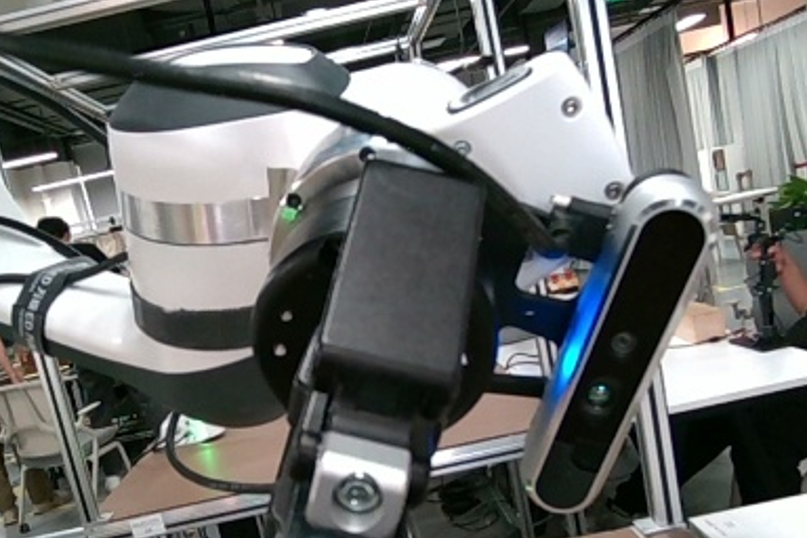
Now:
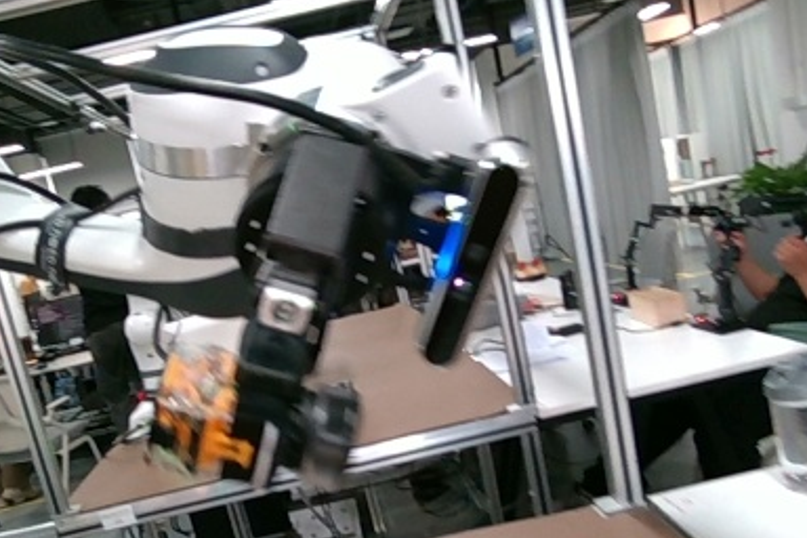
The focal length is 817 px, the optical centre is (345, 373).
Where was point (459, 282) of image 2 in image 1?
moved
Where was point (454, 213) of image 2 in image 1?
moved
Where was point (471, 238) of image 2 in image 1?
moved
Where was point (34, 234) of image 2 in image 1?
moved
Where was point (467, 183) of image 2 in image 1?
moved
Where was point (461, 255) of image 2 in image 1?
moved
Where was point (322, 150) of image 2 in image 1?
moved
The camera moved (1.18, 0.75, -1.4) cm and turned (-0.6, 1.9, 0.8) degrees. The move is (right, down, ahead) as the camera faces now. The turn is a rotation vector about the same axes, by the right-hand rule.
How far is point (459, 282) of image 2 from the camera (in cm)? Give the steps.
Match in image 1: it moved, so can't triangulate
Estimated depth: about 41.9 cm
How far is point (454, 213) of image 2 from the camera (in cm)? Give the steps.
Match in image 1: it moved, so can't triangulate
Estimated depth: about 43.0 cm
